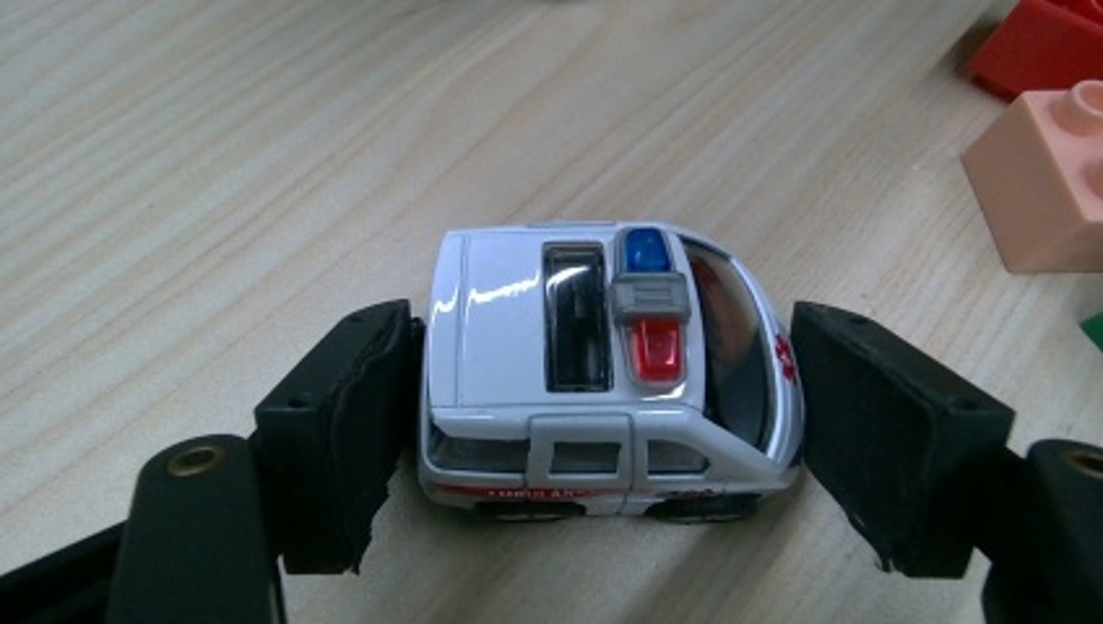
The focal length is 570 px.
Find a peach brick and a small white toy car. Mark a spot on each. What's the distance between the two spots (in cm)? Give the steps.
Peach brick: pixel (1049, 183), depth ≈ 10.6 cm
Small white toy car: pixel (604, 378), depth ≈ 7.5 cm
Gap in the image plane ≈ 9.4 cm
Depth gap = 10.6 - 7.5 = 3.1 cm
Straight-line distance = √(gap in the image plane² + depth gap²) = √(9.4² + 3.1²) = 9.9 cm
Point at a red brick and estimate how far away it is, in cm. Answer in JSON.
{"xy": [1039, 45], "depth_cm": 12.4}
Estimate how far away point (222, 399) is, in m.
0.108
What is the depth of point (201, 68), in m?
0.146
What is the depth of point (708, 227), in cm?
12.3
